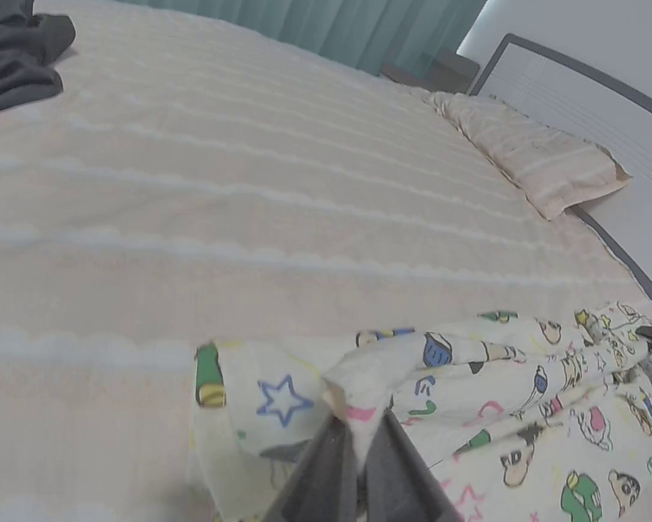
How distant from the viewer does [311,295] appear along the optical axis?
21.1 cm

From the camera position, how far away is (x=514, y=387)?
0.158 metres

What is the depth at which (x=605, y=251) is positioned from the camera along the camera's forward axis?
2.255ft

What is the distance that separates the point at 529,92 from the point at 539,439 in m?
1.336

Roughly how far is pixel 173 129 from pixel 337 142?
21.9 centimetres

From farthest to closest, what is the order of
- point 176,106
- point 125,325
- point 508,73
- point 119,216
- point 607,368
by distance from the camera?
point 508,73 > point 176,106 > point 607,368 > point 119,216 > point 125,325

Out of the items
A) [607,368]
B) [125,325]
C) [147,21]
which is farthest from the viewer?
[147,21]

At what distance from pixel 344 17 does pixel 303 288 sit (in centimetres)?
149.8

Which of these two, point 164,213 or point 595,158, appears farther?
point 595,158

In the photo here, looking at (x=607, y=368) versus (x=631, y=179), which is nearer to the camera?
(x=607, y=368)

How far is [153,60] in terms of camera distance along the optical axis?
422 millimetres

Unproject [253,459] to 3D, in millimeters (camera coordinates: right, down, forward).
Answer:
(-32, 83, 119)

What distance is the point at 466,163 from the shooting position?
63.6cm

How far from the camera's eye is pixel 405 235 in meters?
0.311

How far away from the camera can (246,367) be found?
5.95 inches

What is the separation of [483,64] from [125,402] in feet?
5.633

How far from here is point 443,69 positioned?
4.517 feet

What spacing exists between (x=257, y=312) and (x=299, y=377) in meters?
0.051

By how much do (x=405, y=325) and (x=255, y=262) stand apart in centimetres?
11.6

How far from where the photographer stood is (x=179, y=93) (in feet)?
1.189

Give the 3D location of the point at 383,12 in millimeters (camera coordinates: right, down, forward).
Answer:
(250, -1190, 1222)

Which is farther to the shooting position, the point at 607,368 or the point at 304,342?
the point at 607,368

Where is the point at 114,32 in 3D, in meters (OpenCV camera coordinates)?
(-0.442, -0.451, 0.477)
